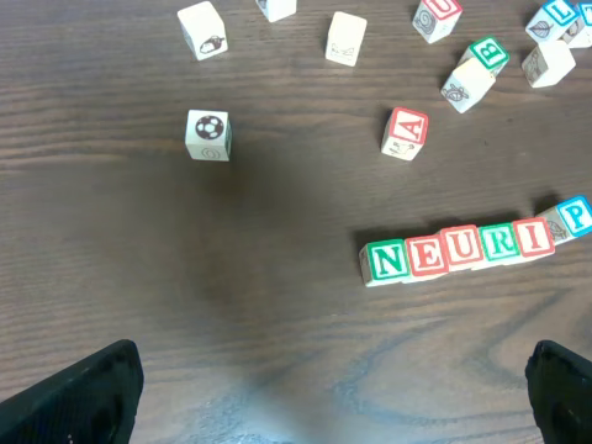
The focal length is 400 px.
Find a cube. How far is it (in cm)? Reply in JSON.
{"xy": [209, 130], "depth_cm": 30.8}
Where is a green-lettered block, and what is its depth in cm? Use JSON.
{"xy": [384, 254], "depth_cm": 29.7}
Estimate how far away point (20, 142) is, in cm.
31.8
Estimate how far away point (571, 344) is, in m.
0.326
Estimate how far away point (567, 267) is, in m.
0.345
